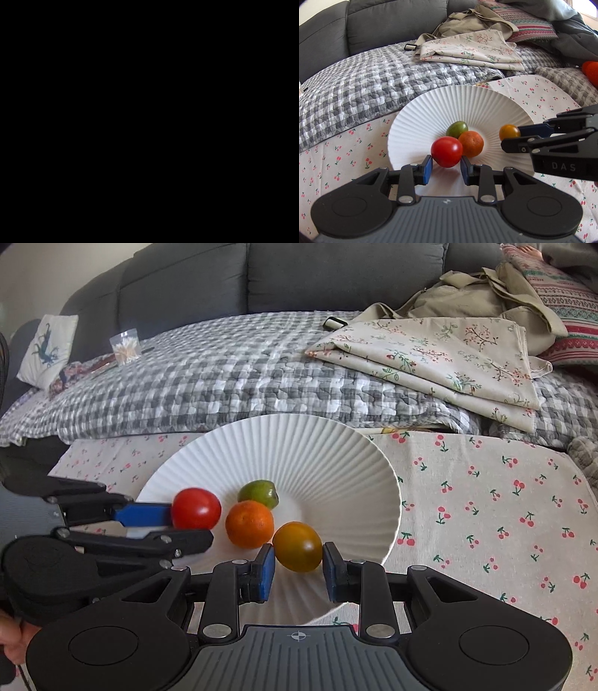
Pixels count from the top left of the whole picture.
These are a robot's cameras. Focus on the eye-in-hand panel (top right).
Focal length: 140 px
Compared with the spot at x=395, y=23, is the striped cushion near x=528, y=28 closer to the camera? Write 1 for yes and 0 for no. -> 1
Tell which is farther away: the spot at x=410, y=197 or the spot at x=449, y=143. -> The spot at x=449, y=143.
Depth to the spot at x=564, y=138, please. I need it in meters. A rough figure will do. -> Approximately 0.09 m.
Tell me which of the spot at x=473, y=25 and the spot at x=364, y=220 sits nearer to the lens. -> The spot at x=364, y=220.
